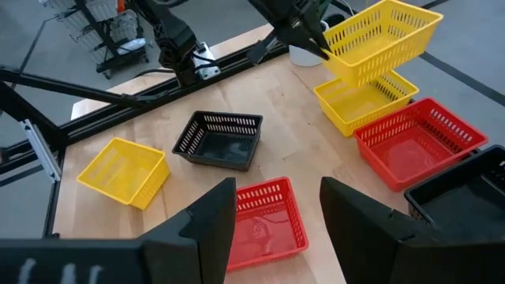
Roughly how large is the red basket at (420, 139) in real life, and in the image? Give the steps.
Physical span ~ 15.2 cm
Edge pixels: (370, 164), (461, 119)
Span in the image = sqrt((461 - 370)**2 + (164 - 119)**2) = 102 px
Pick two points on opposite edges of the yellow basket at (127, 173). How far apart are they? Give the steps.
Physical span ~ 12.1 cm
Edge pixels: (112, 197), (139, 144)
Span in the image = sqrt((139 - 112)**2 + (197 - 144)**2) = 59 px
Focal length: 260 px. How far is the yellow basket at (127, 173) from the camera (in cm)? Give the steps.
Distance = focal length * physical span / span in the image = 260 * 12.1 / 59 = 53.3 cm
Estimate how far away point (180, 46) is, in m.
0.567
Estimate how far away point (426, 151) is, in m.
0.422
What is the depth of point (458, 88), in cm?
149.1
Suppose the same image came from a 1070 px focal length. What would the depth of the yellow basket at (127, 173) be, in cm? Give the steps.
Distance = focal length * physical span / span in the image = 1070 * 12.1 / 59 = 219.4 cm
